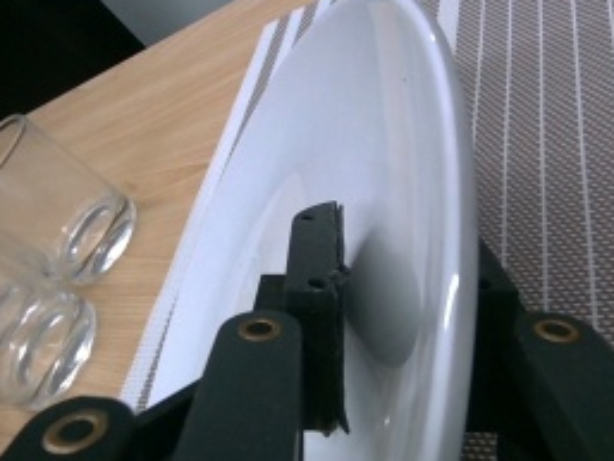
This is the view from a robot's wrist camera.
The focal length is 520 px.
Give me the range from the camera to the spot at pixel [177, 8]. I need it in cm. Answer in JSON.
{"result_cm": 174.2}
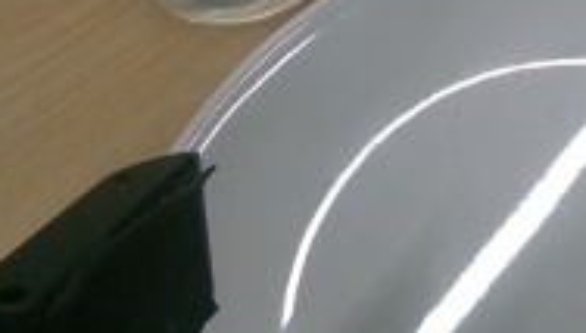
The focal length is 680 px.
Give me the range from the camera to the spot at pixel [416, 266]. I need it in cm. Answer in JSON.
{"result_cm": 14.1}
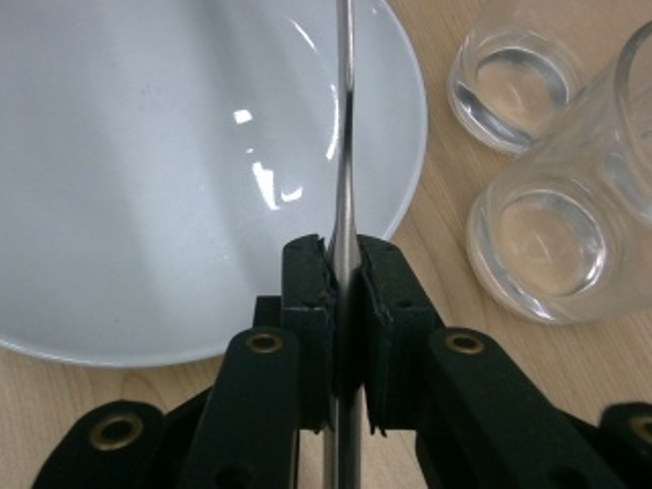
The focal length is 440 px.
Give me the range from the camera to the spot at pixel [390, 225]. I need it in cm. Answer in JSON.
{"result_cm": 15.1}
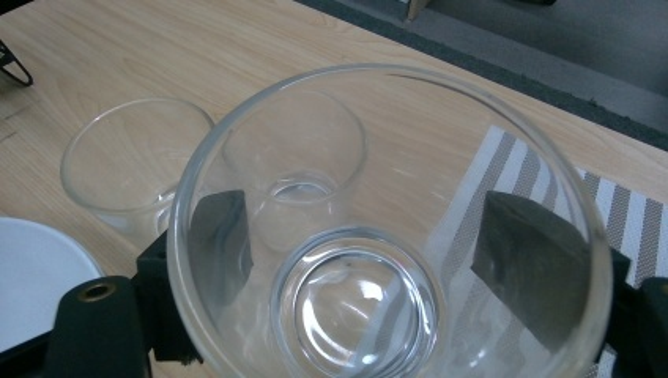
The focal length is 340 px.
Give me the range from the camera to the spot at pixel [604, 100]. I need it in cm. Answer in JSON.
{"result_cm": 120.0}
